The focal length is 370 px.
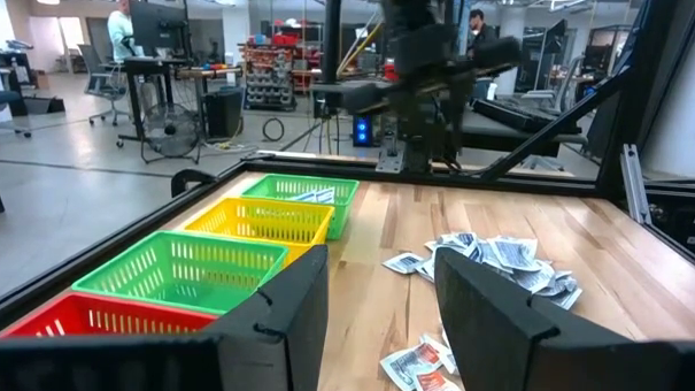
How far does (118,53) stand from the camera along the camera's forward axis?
3558 millimetres

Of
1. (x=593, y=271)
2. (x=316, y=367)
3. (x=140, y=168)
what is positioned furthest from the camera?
(x=140, y=168)

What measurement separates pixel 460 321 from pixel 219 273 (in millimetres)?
354

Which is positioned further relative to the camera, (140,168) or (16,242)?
(140,168)

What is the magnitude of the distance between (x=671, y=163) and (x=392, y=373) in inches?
185.27

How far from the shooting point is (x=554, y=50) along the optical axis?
3915mm

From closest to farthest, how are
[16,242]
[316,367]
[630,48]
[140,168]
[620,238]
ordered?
[316,367]
[620,238]
[630,48]
[16,242]
[140,168]

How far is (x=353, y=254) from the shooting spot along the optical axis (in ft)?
1.589

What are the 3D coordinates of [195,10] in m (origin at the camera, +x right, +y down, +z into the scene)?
(-1.809, -2.202, 4.436)

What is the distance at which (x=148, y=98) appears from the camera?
3.708 meters

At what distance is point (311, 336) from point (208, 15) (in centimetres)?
518.0

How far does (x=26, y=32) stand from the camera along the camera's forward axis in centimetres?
462.5

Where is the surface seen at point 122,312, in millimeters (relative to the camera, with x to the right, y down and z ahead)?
(-173, 90, 286)

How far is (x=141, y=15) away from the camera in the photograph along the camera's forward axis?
3328mm

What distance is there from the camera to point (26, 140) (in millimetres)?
4144

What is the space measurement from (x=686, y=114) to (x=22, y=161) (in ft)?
20.931

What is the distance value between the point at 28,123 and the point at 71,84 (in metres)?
0.920

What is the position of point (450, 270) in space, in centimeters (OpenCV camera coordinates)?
(2.6, 1.9, 9.2)

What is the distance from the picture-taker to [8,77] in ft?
14.371

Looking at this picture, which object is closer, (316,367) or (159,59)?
(316,367)

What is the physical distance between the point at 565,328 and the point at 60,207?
315.8 cm

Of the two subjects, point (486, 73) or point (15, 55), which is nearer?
point (486, 73)

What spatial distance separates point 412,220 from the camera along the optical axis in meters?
0.595
